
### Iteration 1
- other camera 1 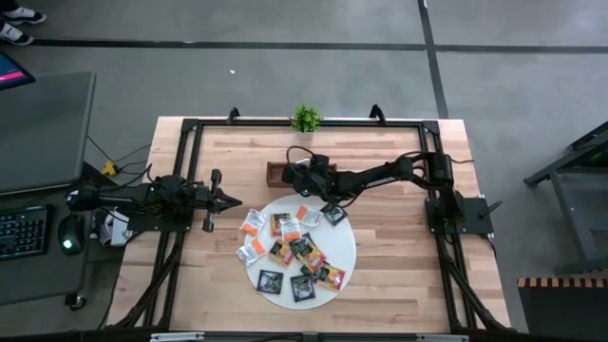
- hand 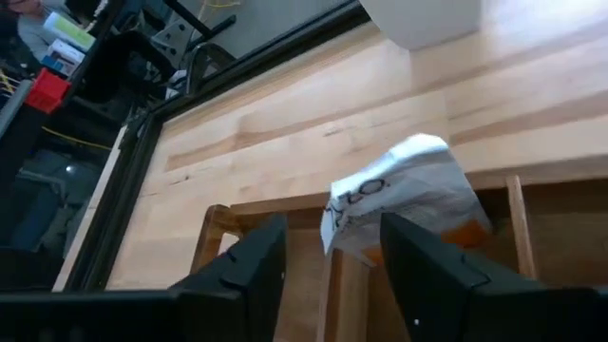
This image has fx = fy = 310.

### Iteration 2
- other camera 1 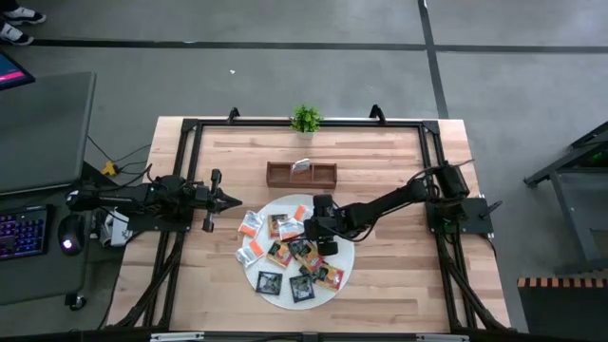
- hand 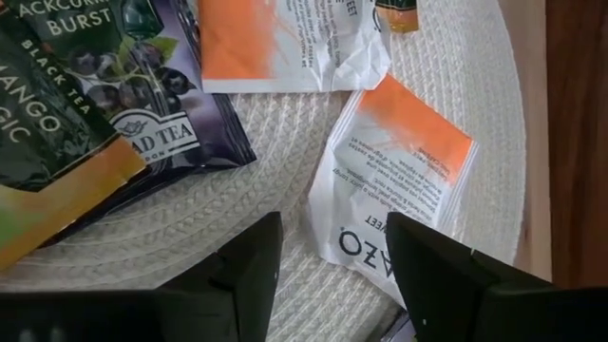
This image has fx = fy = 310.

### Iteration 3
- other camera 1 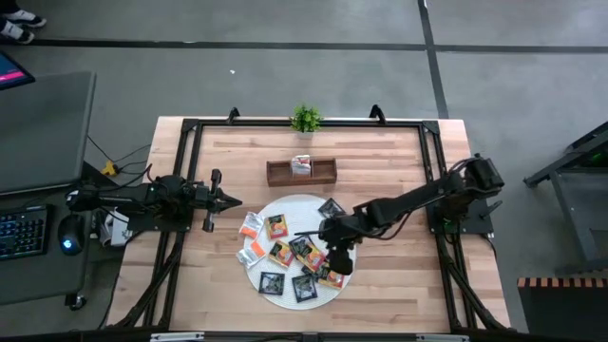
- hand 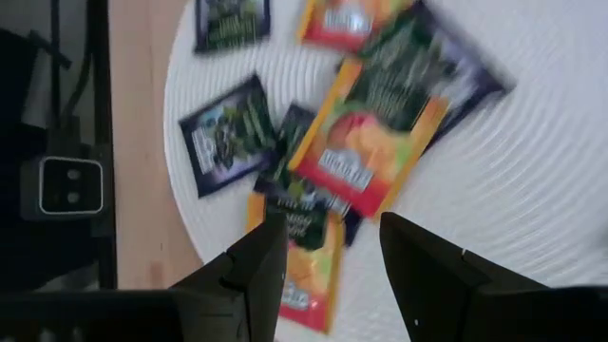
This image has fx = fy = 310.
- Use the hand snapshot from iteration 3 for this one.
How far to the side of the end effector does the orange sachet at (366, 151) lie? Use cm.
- 2.3 cm right
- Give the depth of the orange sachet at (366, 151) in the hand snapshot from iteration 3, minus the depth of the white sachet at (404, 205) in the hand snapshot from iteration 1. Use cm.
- 7.0 cm
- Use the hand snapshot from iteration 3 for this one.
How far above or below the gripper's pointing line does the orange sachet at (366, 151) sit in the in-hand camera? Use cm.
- 0.4 cm up
